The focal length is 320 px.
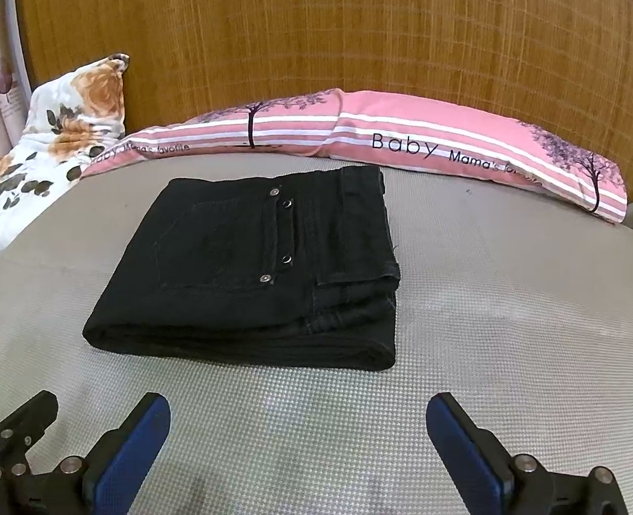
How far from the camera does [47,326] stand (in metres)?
0.246

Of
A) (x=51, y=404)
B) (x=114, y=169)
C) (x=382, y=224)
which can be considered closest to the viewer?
(x=51, y=404)

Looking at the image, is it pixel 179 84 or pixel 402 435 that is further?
pixel 179 84

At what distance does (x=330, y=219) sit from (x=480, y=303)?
0.511 ft

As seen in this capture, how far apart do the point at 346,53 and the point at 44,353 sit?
2.176 feet

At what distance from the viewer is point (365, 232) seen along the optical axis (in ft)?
0.844

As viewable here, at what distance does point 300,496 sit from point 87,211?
515 millimetres

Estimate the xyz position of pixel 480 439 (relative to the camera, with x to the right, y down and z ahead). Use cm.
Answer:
(4.9, 5.1, 7.4)

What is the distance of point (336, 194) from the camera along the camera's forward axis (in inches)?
11.57

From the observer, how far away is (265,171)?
0.463 metres

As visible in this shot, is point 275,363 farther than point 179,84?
No

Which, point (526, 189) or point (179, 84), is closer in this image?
point (526, 189)

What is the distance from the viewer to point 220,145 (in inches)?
20.16

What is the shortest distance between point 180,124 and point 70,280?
0.349 meters

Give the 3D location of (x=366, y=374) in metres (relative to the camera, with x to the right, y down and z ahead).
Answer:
(0.036, 0.081, 0.213)

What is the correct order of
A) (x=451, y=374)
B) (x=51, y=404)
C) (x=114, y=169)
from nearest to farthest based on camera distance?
(x=51, y=404)
(x=451, y=374)
(x=114, y=169)

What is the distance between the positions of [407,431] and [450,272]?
0.167 metres

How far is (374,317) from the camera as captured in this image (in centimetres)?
22.1

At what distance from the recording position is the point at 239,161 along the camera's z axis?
49.7cm

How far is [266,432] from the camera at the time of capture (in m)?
0.181

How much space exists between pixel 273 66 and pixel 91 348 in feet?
1.985

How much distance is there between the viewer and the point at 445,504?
0.454ft

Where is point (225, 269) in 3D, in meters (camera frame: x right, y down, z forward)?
(-0.076, 0.009, 0.264)
